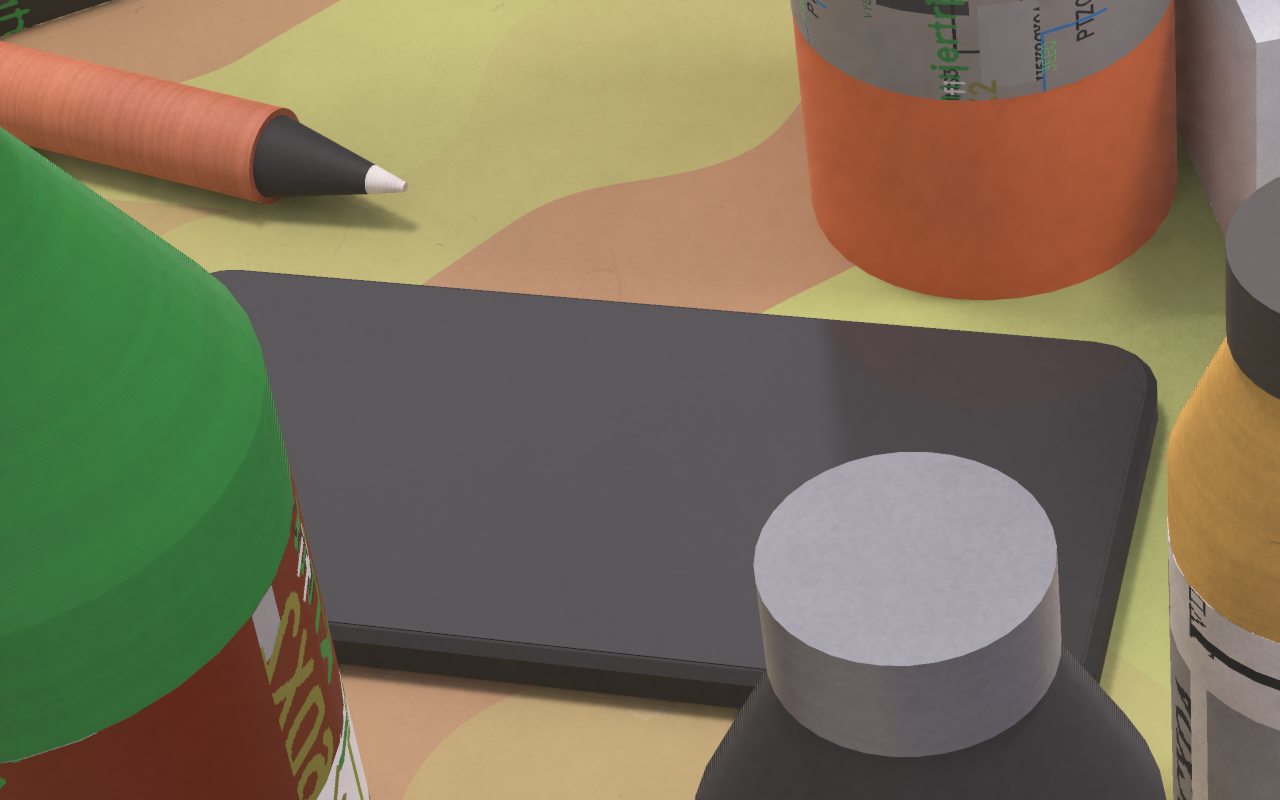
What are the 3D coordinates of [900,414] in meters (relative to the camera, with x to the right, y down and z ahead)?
(0.039, 0.002, 0.554)

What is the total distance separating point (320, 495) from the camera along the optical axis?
21.85 inches

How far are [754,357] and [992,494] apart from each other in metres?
0.199

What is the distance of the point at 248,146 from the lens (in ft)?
2.004

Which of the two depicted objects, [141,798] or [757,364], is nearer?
[141,798]

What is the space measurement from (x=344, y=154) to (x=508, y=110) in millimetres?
37

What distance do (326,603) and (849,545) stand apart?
0.605ft

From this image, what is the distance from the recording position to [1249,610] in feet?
1.421

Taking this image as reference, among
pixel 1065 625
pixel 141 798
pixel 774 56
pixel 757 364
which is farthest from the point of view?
pixel 774 56

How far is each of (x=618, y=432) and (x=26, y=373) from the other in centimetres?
19.6

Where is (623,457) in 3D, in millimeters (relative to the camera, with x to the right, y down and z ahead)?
(-2, 9, 554)

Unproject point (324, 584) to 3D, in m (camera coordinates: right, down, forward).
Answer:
(-0.046, 0.027, 0.541)

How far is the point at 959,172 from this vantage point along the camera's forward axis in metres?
0.567

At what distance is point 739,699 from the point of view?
521 millimetres

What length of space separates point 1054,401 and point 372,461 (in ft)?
0.339

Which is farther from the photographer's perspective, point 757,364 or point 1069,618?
point 757,364

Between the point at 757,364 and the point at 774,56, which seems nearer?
the point at 757,364

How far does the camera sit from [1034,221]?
57.3 cm

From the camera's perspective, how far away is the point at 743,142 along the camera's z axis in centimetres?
62.0

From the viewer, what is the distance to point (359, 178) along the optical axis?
1.996 ft

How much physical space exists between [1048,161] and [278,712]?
0.202 metres

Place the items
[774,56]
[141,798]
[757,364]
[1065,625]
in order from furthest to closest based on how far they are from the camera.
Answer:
1. [774,56]
2. [757,364]
3. [1065,625]
4. [141,798]

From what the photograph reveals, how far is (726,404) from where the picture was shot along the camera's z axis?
0.560 meters
